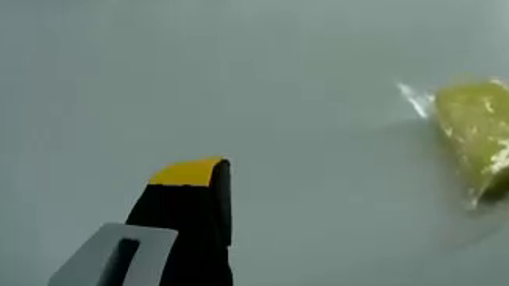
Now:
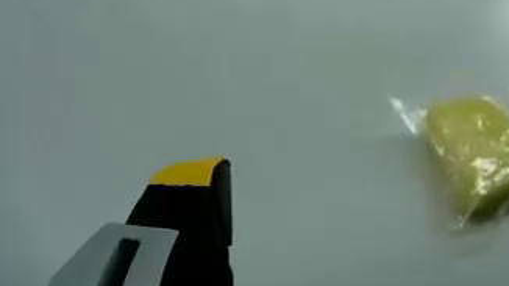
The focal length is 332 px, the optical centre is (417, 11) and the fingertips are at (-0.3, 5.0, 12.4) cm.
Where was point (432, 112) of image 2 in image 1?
[440, 96]
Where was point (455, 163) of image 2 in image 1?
[463, 144]
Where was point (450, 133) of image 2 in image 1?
[458, 116]
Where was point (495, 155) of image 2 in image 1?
[505, 135]
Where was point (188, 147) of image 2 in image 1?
[189, 147]
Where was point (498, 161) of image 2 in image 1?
out of view
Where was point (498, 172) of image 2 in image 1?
out of view
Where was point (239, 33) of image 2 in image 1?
[249, 35]
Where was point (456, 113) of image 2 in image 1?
[464, 96]
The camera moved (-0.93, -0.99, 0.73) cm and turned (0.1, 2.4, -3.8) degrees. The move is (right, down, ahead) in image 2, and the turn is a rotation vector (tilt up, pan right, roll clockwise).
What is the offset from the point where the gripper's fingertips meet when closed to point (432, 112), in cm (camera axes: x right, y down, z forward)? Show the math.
Match in image 1: (440, 96)
Lens distortion: too large to triangulate
Estimated depth ≈ 25.7 cm
Right of the camera ≈ 1.2 cm
Down from the camera ≈ 8.1 cm
From the fingertips = (right, down, depth) − fingertips = (1.2, 8.1, 25.7) − (-0.3, 5.0, 12.4) = (1.5, 3.1, 13.3) cm
Between the fingers? no
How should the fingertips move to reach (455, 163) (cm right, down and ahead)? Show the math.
Match in image 1: (463, 144)
Lens distortion: too large to triangulate
Estimated depth ≈ 21.9 cm
Right of the camera ≈ 2.7 cm
Down from the camera ≈ 10.8 cm
From the fingertips = (right, down, depth) − fingertips = (2.7, 10.8, 21.9) − (-0.3, 5.0, 12.4) = (3.0, 5.8, 9.5) cm
Between the fingers? no
